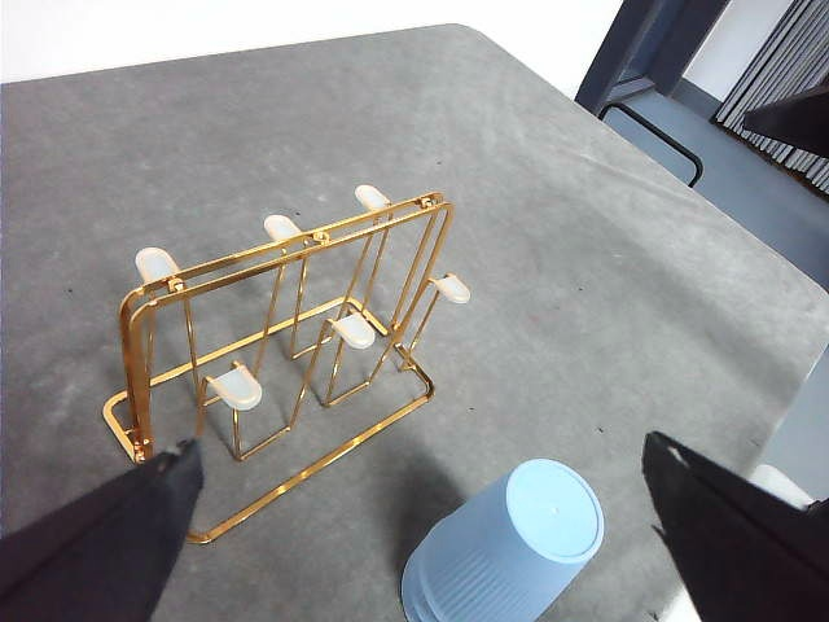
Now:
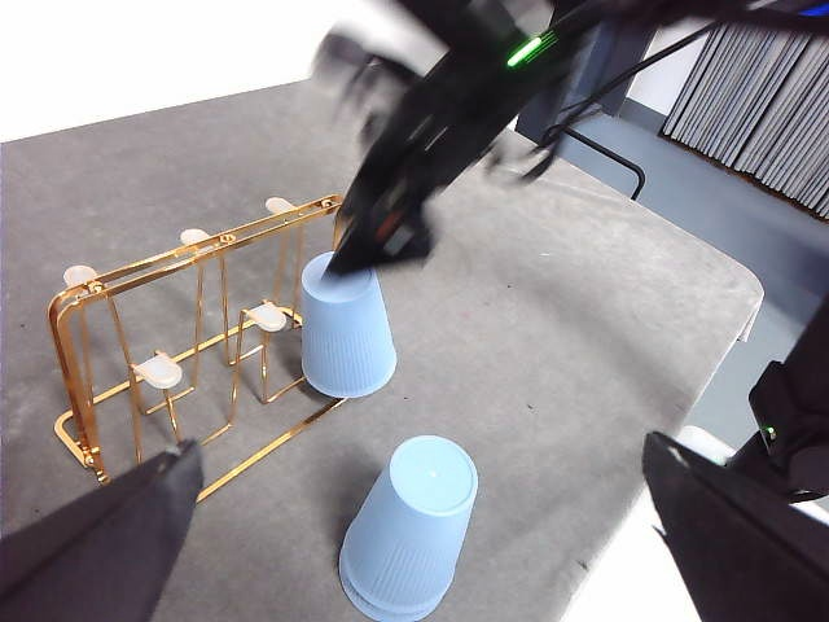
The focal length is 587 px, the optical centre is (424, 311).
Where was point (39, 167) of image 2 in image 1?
[92, 109]
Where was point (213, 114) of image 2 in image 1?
[275, 65]
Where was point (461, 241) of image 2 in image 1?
[531, 234]
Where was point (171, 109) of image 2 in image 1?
[232, 55]
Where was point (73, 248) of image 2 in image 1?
[126, 205]
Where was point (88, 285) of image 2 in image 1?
[168, 282]
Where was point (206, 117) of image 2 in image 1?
[268, 67]
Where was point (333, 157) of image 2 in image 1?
[400, 125]
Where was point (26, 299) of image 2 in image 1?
[76, 261]
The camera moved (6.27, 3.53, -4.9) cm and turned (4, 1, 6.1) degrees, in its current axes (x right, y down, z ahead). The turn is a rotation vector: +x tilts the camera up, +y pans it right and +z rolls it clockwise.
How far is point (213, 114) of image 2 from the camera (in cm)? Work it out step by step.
In image 1: (275, 65)
Lens distortion: small
With the camera's turn undone = (275, 65) rotated by (-4, -1, -6.1) degrees = (245, 128)
Shift in x = 245 - 213 = 32 px
Pixels from centre = 245 - 424 = -179 px
Depth = (focal length × move right - pixels from centre × move ahead) / shift = (587 × 6.27 - (-179) × (-4.9)) / 32 = (3680.49 - 877.1) / 32 = 2803.39 / 32 = 87.6 cm
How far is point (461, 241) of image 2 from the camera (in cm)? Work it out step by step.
In image 1: (531, 234)
Lens distortion: small
With the camera's turn undone = (531, 234) rotated by (-4, -1, -6.1) degrees = (513, 265)
Shift in x = 513 - 461 = 52 px
Pixels from centre = 513 - 424 = 89 px
Depth = (focal length × move right - pixels from centre × move ahead) / shift = (587 × 6.27 - 89 × (-4.9)) / 52 = (3680.49 - (-436.1)) / 52 = 4116.59 / 52 = 79.2 cm
